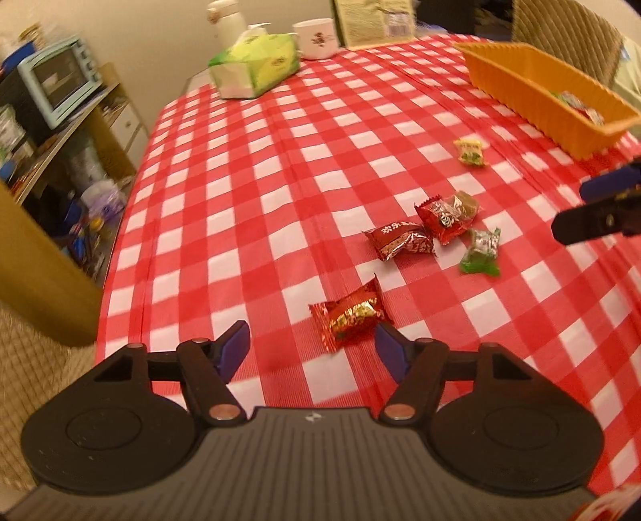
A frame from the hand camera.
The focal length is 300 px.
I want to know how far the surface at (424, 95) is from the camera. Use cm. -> Looks like 35.9 cm.
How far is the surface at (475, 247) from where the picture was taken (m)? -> Looks like 0.187 m.
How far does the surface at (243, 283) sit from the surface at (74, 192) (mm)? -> About 1200 mm apart.
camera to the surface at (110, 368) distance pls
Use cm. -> Its depth is about 7.1 cm.
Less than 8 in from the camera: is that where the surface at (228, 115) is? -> no
